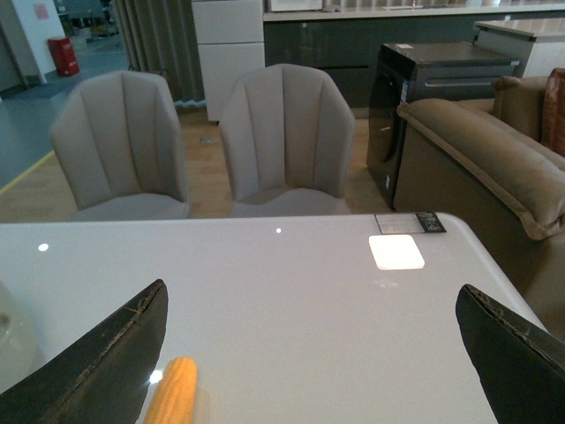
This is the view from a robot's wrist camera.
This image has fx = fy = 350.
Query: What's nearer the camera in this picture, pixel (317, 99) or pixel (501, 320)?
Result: pixel (501, 320)
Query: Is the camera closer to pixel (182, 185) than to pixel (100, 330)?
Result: no
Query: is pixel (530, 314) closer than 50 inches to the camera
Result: yes
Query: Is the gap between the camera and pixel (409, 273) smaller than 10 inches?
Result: no
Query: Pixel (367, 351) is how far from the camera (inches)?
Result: 19.5
